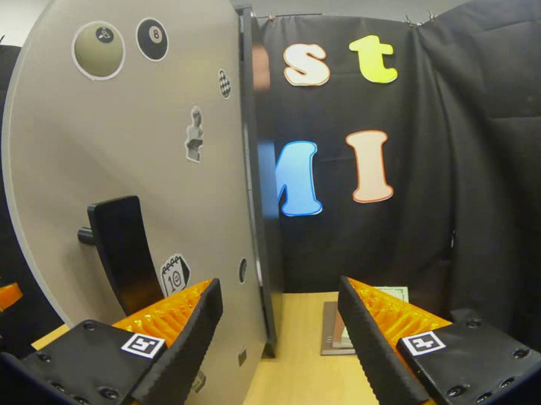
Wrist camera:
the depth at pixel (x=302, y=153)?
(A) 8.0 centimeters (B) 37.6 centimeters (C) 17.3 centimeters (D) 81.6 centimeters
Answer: D
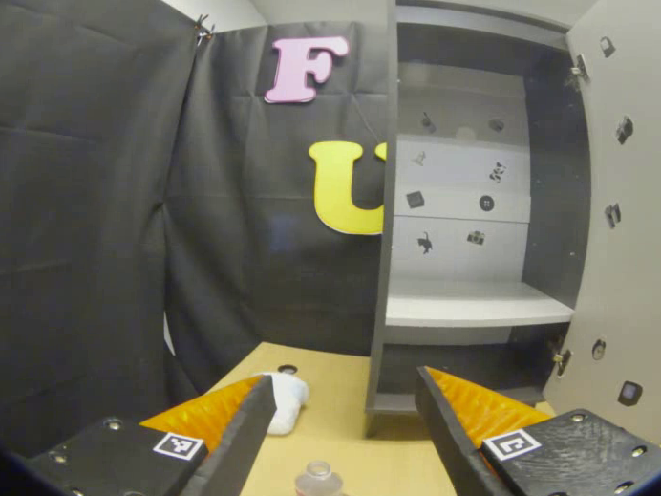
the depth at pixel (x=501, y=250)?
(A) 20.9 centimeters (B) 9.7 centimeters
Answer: A
